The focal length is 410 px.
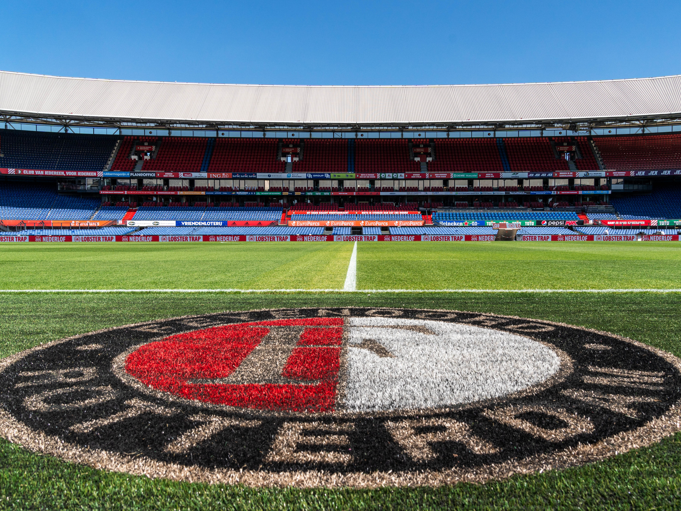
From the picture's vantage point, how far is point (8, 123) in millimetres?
48929

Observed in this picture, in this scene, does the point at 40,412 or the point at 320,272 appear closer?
the point at 40,412

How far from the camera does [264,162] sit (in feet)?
174

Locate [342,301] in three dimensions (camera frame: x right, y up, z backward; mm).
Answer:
(31, -565, -5013)

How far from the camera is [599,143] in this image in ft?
170

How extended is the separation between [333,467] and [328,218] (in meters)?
47.0

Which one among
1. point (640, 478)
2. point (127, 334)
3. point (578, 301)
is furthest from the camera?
point (578, 301)

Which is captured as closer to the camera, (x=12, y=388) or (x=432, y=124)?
(x=12, y=388)

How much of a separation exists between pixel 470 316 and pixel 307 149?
53062 millimetres

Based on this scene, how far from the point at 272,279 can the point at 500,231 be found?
121ft

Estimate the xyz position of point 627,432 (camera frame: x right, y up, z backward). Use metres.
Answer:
(1.10, -0.68, -1.54)

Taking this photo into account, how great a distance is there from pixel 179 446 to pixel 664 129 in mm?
65357

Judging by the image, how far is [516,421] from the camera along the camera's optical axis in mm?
1660

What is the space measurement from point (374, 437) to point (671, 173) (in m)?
57.4

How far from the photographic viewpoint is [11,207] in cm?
4583

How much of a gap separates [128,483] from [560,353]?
250 centimetres

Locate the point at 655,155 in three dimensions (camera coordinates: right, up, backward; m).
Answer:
(37.63, 11.94, -47.69)

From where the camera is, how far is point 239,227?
154 ft

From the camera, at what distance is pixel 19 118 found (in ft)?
159

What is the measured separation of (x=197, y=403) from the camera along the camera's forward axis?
1.89 m

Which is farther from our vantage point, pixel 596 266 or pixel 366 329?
pixel 596 266

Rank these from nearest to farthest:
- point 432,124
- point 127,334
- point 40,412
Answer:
point 40,412 < point 127,334 < point 432,124

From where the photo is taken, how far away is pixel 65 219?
4558 cm
